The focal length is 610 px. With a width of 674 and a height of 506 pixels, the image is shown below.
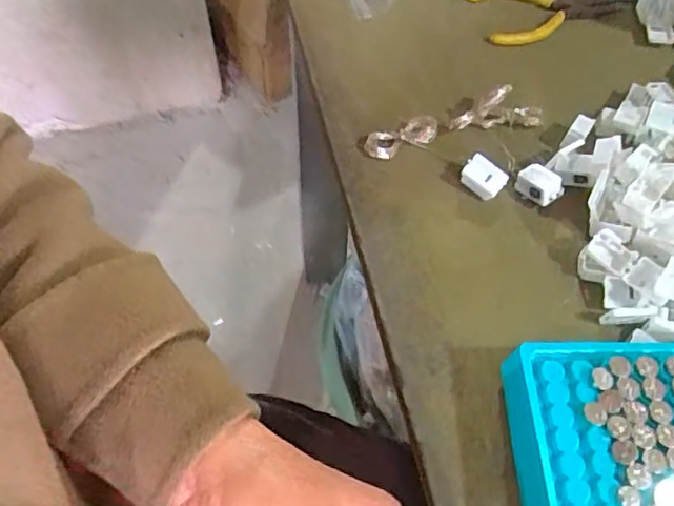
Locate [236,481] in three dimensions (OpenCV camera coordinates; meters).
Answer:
(-0.039, 0.089, 0.241)

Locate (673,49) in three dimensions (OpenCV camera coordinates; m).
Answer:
(0.259, -0.156, 0.464)

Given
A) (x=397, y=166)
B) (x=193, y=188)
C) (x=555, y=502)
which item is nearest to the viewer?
(x=555, y=502)

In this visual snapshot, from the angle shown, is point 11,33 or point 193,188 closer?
point 11,33

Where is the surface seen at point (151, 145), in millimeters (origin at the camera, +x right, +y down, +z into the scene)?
(-378, -220, 1281)

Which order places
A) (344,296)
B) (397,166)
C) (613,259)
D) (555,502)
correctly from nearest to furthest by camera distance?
(555,502) → (613,259) → (397,166) → (344,296)

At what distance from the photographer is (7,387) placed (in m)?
0.211

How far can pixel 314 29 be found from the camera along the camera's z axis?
1.557 ft

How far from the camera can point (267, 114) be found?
4.398ft

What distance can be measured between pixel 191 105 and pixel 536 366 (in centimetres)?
115.0

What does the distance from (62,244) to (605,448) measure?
26.9 centimetres

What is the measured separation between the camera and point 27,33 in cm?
107.7

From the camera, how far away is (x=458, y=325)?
1.134ft

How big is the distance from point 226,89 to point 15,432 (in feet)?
4.106

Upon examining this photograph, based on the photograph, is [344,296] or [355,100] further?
[344,296]

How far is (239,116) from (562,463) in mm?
1184

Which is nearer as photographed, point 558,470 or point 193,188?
point 558,470

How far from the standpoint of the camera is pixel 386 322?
1.137 ft

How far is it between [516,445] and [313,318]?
2.811ft

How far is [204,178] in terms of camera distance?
1271 millimetres

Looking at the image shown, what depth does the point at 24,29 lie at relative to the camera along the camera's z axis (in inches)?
42.18

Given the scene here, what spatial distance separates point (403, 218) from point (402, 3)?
197 mm

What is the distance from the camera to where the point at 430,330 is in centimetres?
34.2
